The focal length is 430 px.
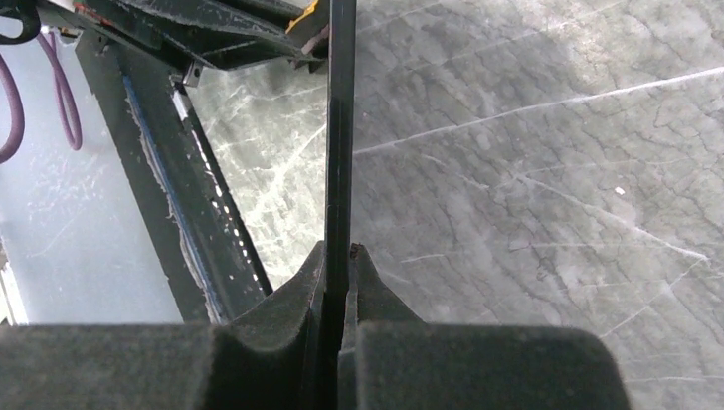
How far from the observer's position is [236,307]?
378 mm

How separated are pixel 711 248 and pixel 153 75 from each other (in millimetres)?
448

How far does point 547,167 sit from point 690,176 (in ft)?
0.205

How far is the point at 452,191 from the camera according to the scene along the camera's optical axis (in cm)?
26.1

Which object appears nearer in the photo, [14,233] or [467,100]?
[467,100]

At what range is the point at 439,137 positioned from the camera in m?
0.263

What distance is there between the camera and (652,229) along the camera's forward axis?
20.8 cm

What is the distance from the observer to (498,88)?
0.792 feet

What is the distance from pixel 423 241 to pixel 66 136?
47.7cm

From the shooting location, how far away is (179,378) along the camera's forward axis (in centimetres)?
3.1

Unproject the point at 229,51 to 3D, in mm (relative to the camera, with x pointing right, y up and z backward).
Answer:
(-87, 101, -280)

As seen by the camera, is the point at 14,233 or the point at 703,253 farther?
the point at 14,233

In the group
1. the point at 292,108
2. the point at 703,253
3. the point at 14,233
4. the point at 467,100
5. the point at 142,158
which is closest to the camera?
the point at 703,253

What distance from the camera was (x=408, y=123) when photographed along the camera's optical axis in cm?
27.3

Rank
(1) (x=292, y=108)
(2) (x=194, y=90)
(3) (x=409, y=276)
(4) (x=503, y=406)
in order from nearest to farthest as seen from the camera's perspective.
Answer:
(4) (x=503, y=406) < (3) (x=409, y=276) < (1) (x=292, y=108) < (2) (x=194, y=90)

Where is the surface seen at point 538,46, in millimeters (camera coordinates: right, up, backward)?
(94, 84, -228)

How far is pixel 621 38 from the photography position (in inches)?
8.17

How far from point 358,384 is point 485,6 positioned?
0.254 meters

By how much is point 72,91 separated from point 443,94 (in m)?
0.467

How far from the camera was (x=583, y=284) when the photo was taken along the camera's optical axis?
0.227 meters

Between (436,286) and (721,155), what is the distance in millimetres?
158

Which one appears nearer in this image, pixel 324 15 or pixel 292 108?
pixel 324 15

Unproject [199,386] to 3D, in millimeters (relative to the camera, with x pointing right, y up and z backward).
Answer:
(-12, -13, -31)
